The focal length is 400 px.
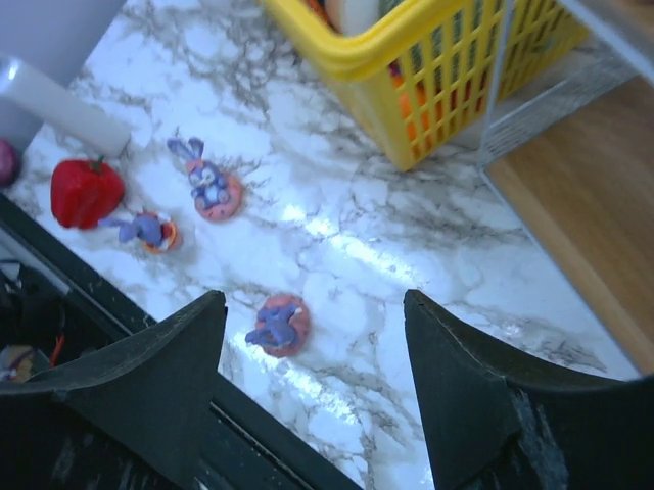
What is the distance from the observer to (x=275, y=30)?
0.541 metres

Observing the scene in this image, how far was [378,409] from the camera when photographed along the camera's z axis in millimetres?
385

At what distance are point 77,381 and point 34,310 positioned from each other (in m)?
0.505

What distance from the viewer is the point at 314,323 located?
425mm

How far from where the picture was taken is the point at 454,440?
3.53 inches

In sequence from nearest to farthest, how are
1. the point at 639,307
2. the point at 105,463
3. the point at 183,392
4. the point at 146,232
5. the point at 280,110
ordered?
the point at 105,463 < the point at 183,392 < the point at 639,307 < the point at 146,232 < the point at 280,110

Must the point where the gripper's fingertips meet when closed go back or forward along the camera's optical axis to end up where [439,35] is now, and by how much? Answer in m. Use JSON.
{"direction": "forward", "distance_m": 0.109}

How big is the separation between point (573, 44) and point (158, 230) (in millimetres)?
471

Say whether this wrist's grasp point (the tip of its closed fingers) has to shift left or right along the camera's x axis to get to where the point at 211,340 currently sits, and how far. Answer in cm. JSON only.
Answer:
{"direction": "left", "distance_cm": 3.3}

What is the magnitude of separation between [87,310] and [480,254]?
0.483 meters

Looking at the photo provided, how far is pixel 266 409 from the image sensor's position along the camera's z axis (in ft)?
1.366

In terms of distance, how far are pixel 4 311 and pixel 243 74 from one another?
1.306 feet

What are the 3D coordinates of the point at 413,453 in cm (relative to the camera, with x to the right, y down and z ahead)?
(7.7, 19.1, 36.7)

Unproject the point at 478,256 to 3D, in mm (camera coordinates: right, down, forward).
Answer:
(146, 9, 393)

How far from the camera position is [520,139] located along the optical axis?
0.403 m

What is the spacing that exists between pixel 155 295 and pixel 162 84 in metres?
0.310

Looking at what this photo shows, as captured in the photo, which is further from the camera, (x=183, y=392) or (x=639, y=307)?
(x=639, y=307)

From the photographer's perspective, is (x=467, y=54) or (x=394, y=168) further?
(x=394, y=168)

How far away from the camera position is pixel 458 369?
8.6 cm

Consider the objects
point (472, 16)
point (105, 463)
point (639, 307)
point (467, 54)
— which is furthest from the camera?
point (639, 307)

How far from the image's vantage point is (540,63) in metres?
0.387

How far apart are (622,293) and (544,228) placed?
8.3 cm

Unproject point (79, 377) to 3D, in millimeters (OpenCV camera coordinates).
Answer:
(-47, 24, 74)

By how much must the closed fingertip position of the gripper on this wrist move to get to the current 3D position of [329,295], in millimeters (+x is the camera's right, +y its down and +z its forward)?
(6, 32, 278)

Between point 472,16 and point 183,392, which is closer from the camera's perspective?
point 183,392

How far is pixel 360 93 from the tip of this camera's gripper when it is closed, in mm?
172

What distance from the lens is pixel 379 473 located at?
371mm
